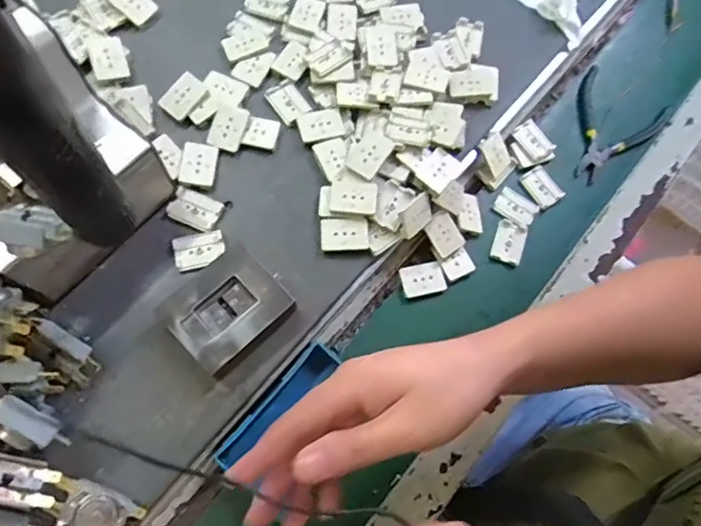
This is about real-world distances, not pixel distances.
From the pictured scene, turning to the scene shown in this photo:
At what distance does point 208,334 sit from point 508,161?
307mm

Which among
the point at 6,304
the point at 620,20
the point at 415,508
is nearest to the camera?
the point at 6,304

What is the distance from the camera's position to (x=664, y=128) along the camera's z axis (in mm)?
545

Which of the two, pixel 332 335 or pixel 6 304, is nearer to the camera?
pixel 6 304

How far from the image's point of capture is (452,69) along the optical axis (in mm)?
489

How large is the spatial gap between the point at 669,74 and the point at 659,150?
0.493 feet

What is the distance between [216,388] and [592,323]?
26.3cm

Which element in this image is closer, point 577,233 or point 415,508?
point 415,508

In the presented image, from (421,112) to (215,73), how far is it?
181 millimetres

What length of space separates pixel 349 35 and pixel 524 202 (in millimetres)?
222

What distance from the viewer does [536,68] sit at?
0.52 meters

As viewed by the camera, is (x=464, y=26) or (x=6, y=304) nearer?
(x=6, y=304)

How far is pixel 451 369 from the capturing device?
0.957 ft

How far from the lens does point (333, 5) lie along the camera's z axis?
50.2 centimetres

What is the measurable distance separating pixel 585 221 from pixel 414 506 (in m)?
0.29

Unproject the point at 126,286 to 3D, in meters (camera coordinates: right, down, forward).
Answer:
(-0.174, 0.018, 0.431)

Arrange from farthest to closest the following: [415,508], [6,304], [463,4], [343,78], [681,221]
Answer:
[681,221] > [463,4] > [343,78] > [415,508] > [6,304]

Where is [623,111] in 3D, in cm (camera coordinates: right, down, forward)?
(27.7, -15.4, 54.8)

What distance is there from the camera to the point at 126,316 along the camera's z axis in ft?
1.38

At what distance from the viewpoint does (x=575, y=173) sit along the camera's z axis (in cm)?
51.9

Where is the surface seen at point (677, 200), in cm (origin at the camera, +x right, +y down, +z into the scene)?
(59.3, -11.3, 97.7)

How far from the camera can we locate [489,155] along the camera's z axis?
493 mm

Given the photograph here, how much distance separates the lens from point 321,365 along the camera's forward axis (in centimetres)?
42.9
